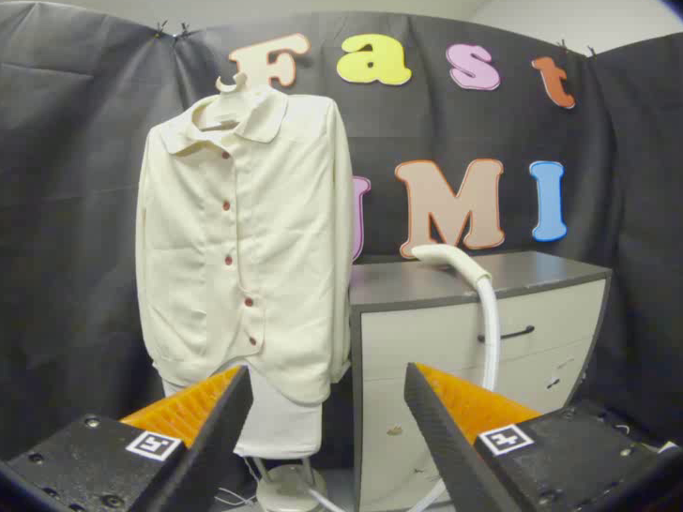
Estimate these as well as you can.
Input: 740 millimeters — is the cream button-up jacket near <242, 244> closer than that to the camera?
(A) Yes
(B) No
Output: (A)
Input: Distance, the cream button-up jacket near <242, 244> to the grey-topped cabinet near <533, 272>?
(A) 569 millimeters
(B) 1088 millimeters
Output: (A)
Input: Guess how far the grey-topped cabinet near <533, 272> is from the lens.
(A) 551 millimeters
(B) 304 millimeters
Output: (A)
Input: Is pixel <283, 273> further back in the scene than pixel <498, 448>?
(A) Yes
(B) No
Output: (A)
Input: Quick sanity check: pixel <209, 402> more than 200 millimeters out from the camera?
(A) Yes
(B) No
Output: (B)
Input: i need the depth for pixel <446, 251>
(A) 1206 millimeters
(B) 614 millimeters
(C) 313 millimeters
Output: (B)
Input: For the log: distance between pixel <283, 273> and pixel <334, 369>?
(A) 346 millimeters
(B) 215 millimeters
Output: (B)
